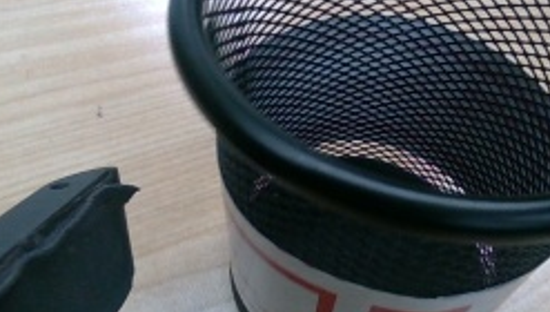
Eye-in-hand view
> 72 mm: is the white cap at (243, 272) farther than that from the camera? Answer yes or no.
no white cap in this image
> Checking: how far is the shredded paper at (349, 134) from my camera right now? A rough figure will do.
not found
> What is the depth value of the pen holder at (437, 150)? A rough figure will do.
156 mm
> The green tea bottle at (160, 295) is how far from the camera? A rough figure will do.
not in view
